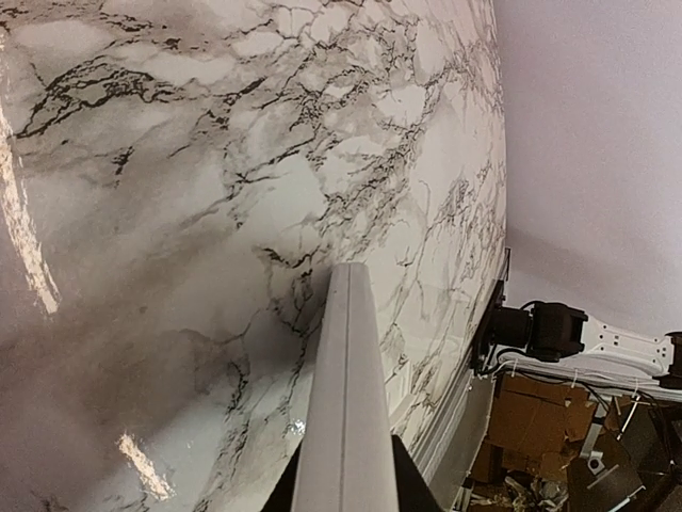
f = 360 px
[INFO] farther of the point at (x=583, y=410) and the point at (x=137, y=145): point at (x=583, y=410)
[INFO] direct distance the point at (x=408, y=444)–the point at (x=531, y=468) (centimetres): 298.1
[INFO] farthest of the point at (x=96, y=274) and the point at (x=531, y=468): point at (x=531, y=468)
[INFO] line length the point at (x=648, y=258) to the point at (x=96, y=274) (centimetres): 79.3
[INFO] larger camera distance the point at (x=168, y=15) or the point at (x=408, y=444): point at (x=408, y=444)
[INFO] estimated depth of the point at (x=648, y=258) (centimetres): 53.3
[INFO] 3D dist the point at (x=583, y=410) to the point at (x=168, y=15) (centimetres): 272.0
